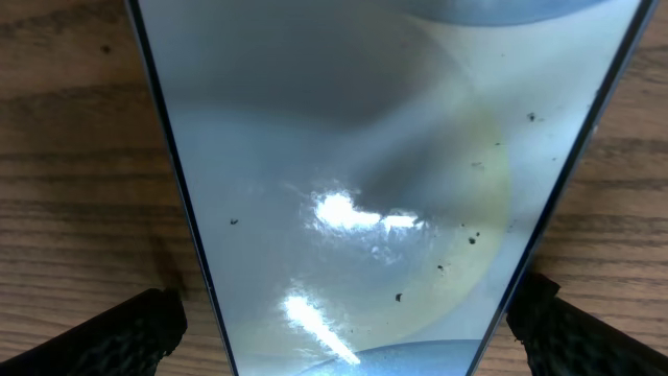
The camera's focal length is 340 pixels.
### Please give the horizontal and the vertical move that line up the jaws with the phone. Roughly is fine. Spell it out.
right: ten millimetres and up: fifty-five millimetres

